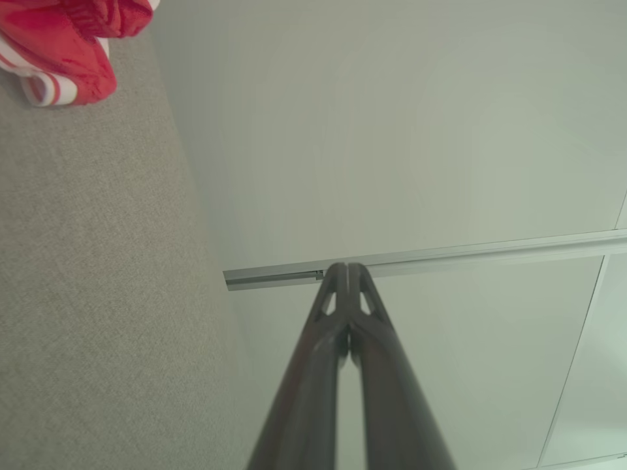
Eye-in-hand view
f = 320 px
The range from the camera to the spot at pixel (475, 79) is 61 centimeters.
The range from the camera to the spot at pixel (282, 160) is 69 centimeters.
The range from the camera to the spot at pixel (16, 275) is 17 centimeters.
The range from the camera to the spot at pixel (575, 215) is 71 centimeters.
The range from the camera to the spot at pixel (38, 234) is 18 centimeters.
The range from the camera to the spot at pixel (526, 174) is 68 centimeters.
